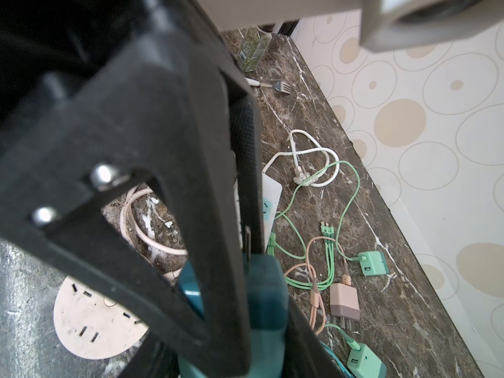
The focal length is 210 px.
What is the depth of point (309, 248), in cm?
38.6
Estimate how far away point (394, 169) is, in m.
0.533
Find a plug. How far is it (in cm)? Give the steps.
Position in the image: (374, 266)
Endpoints: (360, 265), (386, 261)
Apparent size = √((386 - 360)² + (265 - 261)²) = 26 px
Real size ≈ 4.9 cm
Depth = focal length × real size / apparent size = 210 × 4.9 / 26 = 39.6 cm
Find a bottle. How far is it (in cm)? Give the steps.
Position in the image: (250, 54)
Endpoints: (243, 40), (265, 51)
Apparent size = √((265 - 243)² + (51 - 40)²) = 25 px
Real size ≈ 5.3 cm
Depth = focal length × real size / apparent size = 210 × 5.3 / 25 = 44.5 cm
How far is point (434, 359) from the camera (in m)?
0.398
